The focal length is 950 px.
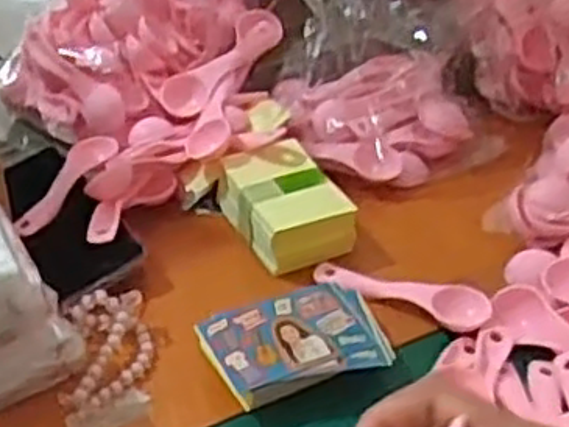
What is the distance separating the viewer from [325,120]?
72.0 centimetres

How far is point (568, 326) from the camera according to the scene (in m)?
0.572

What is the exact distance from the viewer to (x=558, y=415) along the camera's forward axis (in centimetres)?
53.1

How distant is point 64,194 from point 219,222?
0.368 ft

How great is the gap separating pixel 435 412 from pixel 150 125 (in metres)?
0.442

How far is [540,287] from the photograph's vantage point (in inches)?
23.93

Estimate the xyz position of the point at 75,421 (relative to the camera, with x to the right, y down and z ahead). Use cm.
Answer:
(-11.8, 11.7, 52.0)

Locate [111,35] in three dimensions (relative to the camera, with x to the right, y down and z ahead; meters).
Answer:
(-0.133, -0.137, 0.725)

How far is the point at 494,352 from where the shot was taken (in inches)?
22.65

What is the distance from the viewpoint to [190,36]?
73.7 centimetres

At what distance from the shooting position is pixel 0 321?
47.4 centimetres

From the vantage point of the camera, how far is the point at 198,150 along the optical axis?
0.676 metres

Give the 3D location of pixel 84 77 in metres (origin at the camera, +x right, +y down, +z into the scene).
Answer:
(-0.152, -0.104, 0.716)

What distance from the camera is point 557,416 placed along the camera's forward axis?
1.714 ft

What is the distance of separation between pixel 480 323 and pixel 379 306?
6.2 centimetres

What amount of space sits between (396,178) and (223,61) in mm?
158
